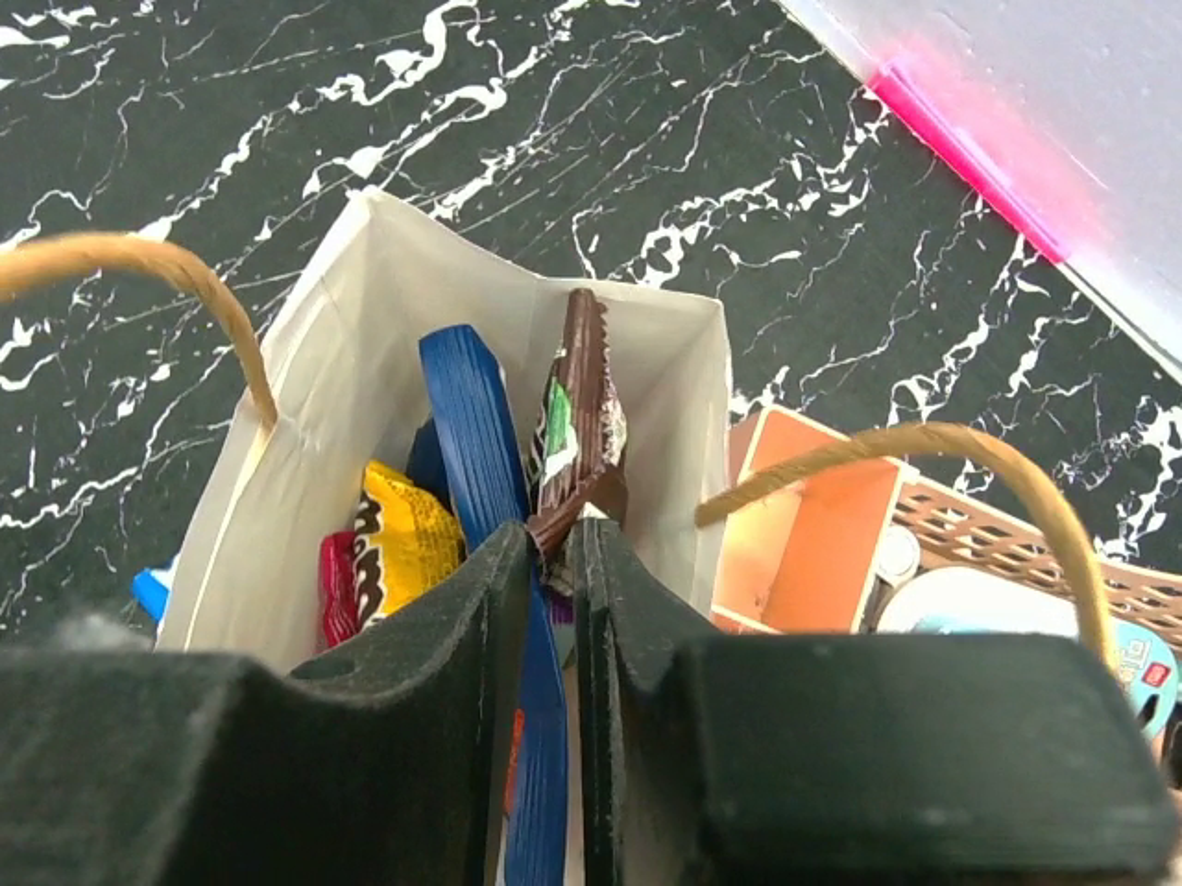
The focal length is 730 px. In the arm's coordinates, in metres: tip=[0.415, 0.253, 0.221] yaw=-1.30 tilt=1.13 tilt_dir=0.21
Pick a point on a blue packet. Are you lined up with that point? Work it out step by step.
Blue packet: pixel (466, 388)
Going straight down, the gripper lands at: (551, 533)
Gap right in the picture ≈ -0.018 m
Gap up in the picture ≈ 0.038 m
Picture right, in the arm's axes = (cos(yaw), sin(yaw)) = (cos(-1.30), sin(-1.30)) = (0.267, -0.964)
Picture up, in the arm's axes = (-sin(yaw), cos(yaw)) = (0.964, 0.267)
Move = gap right × picture right + gap up × picture up = -0.018 × (0.267, -0.964) + 0.038 × (0.964, 0.267) = (0.032, 0.027) m
Goal = tip + move = (0.415, 0.253) + (0.032, 0.027) = (0.447, 0.280) m
Length of the move = √(0.032² + 0.027²) = 0.042 m
Lined up (within 0.02 m)? 0.042 ≥ 0.02, so no
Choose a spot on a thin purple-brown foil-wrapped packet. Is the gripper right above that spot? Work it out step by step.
Thin purple-brown foil-wrapped packet: pixel (577, 456)
Going straight down, the gripper lands at: (551, 533)
Gap right in the picture ≈ 0.005 m
Gap up in the picture ≈ 0.015 m
Picture right, in the arm's axes = (cos(yaw), sin(yaw)) = (cos(-1.30), sin(-1.30)) = (0.267, -0.964)
Picture up, in the arm's axes = (-sin(yaw), cos(yaw)) = (0.964, 0.267)
Move = gap right × picture right + gap up × picture up = 0.005 × (0.267, -0.964) + 0.015 × (0.964, 0.267) = (0.016, -0.001) m
Goal = tip + move = (0.415, 0.253) + (0.016, -0.001) = (0.431, 0.252) m
Length of the move = √(0.016² + (-0.001)²) = 0.016 m
Lined up (within 0.02 m)? 0.016 < 0.02, so yes
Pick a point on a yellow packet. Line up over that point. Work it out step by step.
Yellow packet: pixel (409, 545)
Going straight down, the gripper lands at: (551, 533)
Gap right in the picture ≈ -0.036 m
Gap up in the picture ≈ 0.007 m
Picture right, in the arm's axes = (cos(yaw), sin(yaw)) = (cos(-1.30), sin(-1.30)) = (0.267, -0.964)
Picture up, in the arm's axes = (-sin(yaw), cos(yaw)) = (0.964, 0.267)
Move = gap right × picture right + gap up × picture up = -0.036 × (0.267, -0.964) + 0.007 × (0.964, 0.267) = (-0.003, 0.037) m
Goal = tip + move = (0.415, 0.253) + (-0.003, 0.037) = (0.412, 0.290) m
Length of the move = √((-0.003)² + 0.037²) = 0.037 m
Lined up before moving (within 0.02 m)? 0.037 ≥ 0.02, so no
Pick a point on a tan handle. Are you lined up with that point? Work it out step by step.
Tan handle: pixel (758, 484)
Going straight down, the gripper lands at: (551, 533)
Gap right in the picture ≈ 0.039 m
Gap up in the picture ≈ 0.008 m
Picture right, in the arm's axes = (cos(yaw), sin(yaw)) = (cos(-1.30), sin(-1.30)) = (0.267, -0.964)
Picture up, in the arm's axes = (-sin(yaw), cos(yaw)) = (0.964, 0.267)
Move = gap right × picture right + gap up × picture up = 0.039 × (0.267, -0.964) + 0.008 × (0.964, 0.267) = (0.018, -0.035) m
Goal = tip + move = (0.415, 0.253) + (0.018, -0.035) = (0.433, 0.218) m
Length of the move = √(0.018² + (-0.035)²) = 0.039 m
Lined up (within 0.02 m)? 0.039 ≥ 0.02, so no
